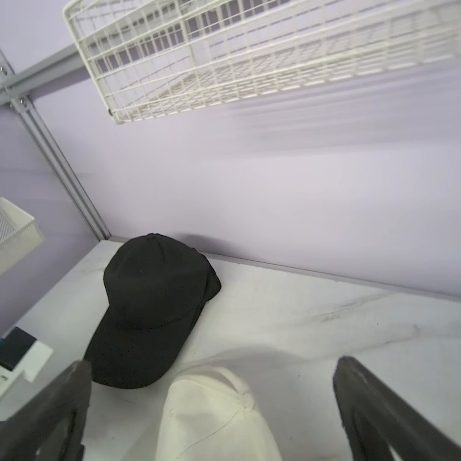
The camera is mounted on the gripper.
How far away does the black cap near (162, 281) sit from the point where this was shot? Approximately 384 mm.
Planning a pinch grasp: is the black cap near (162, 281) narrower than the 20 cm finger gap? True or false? True.
